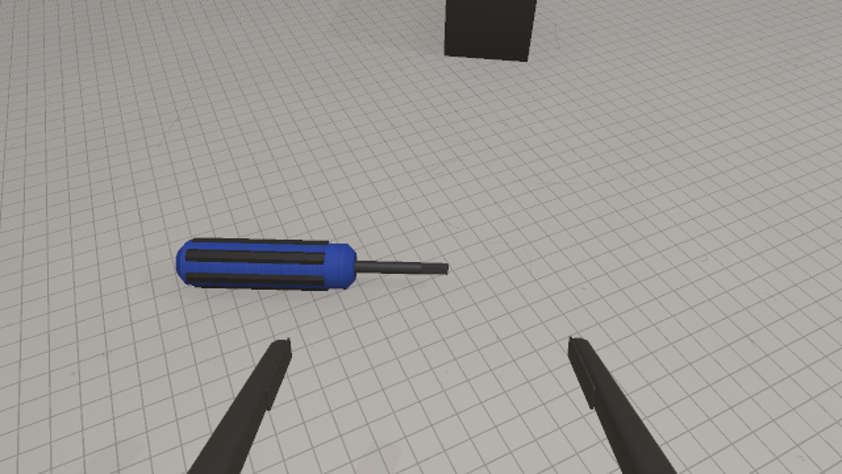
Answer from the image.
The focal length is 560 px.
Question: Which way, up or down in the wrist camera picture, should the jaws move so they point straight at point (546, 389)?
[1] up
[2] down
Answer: 2

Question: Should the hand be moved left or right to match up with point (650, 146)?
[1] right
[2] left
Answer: 1

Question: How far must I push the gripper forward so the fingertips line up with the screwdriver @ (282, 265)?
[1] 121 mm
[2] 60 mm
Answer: 2

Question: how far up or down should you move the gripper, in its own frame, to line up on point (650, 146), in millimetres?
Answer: 19 mm up

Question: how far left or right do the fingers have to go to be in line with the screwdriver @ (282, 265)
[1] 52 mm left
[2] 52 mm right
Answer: 1

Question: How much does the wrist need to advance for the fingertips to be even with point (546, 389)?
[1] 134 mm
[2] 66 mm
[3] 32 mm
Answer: 3

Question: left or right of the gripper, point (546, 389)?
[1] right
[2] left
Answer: 1

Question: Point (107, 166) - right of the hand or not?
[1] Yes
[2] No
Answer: 2

